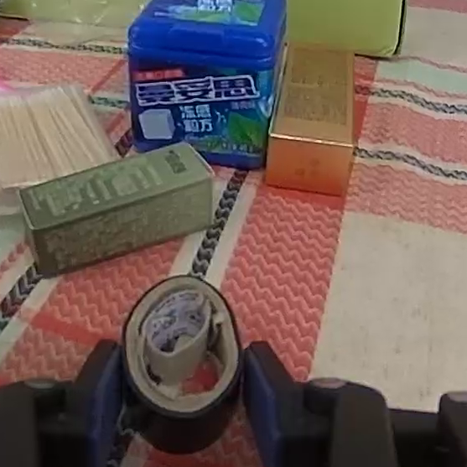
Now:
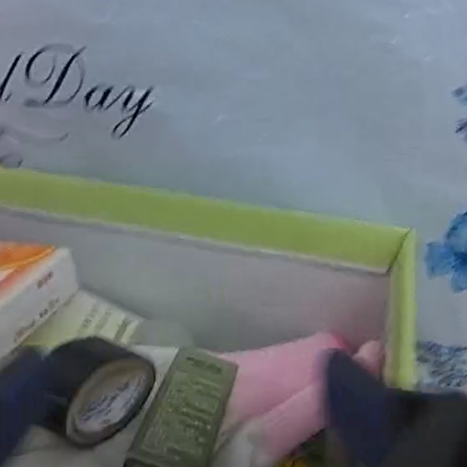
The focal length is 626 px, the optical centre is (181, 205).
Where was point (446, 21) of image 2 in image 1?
out of view
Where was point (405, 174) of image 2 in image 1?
out of view
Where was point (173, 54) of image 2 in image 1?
out of view
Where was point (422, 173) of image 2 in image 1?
out of view
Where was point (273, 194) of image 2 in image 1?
out of view
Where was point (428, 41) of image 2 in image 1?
out of view
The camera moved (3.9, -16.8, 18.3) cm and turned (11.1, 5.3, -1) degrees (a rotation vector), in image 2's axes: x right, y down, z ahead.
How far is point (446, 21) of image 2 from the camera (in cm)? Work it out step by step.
Match in image 1: out of view, so can't triangulate
Depth ≈ 19.8 cm
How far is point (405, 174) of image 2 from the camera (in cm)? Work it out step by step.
Match in image 1: out of view, so can't triangulate
Depth ≈ 22.5 cm
